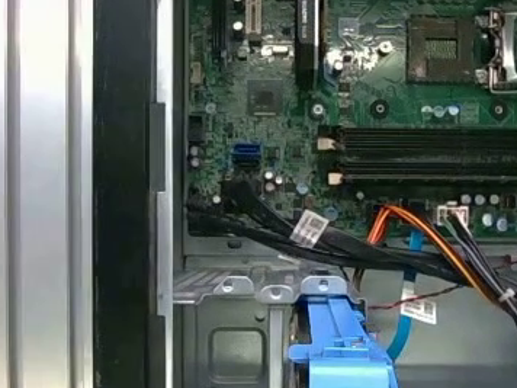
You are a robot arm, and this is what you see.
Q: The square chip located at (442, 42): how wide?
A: Around 0.041 meters.
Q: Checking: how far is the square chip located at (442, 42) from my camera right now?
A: Around 0.359 meters.
